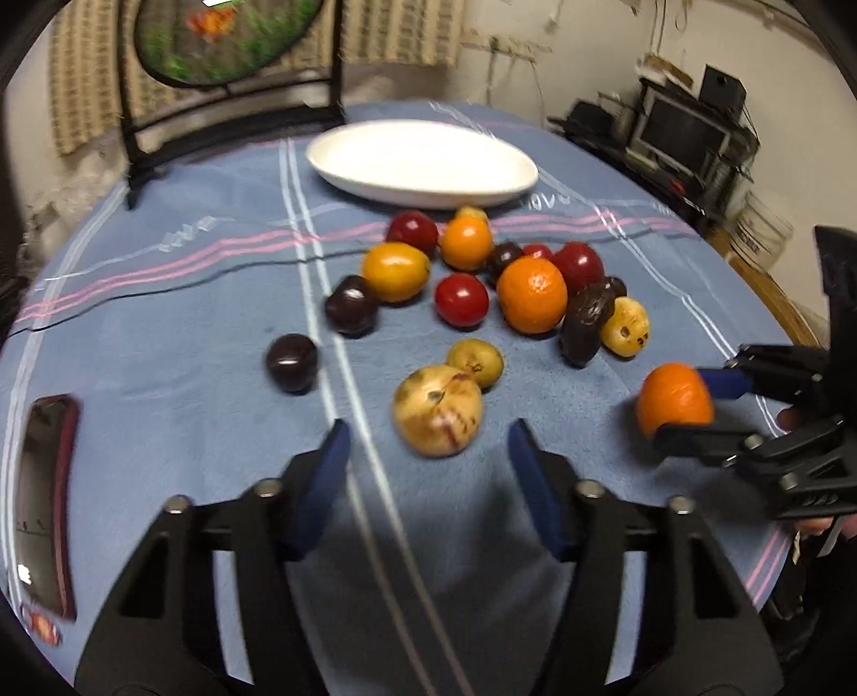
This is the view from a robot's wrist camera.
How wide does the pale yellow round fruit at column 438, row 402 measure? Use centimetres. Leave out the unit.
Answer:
3.7
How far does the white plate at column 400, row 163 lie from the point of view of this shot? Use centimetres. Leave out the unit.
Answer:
35.1
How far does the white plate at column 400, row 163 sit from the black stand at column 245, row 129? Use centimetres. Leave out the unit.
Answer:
26.8
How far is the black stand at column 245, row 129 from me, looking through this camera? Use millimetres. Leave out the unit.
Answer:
367
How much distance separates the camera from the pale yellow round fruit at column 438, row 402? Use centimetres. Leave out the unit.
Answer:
13.1
